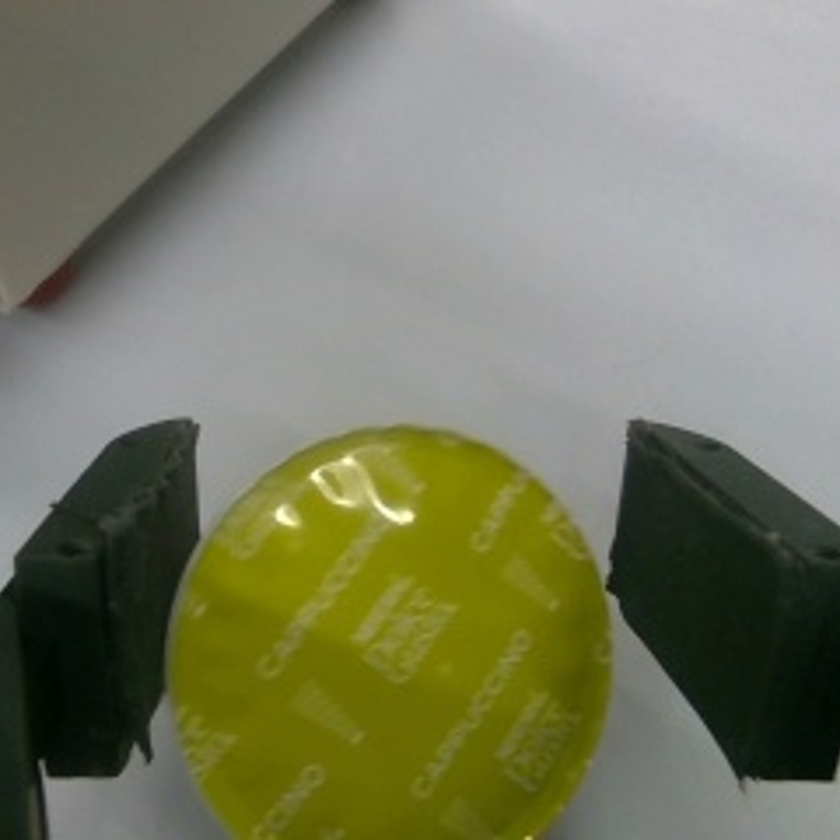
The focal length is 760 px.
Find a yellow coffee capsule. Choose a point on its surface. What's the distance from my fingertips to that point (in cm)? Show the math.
Where the fingertips would meet: at (398, 464), depth ≈ 11.2 cm
Yellow coffee capsule: at (393, 642), depth ≈ 7.3 cm
Ahead = object depth - fingertip depth = 7.3 - 11.2 = -3.9 cm
Right of the fingertips ≈ -0.4 cm
Down from the fingertips ≈ 1.5 cm
Straight-line distance = √(ahead² + right² + down²) = √((-3.9)² + (-0.4)² + 1.5²) = 4.2 cm
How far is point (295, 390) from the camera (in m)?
0.143
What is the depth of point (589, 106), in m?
0.179
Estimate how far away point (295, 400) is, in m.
0.141
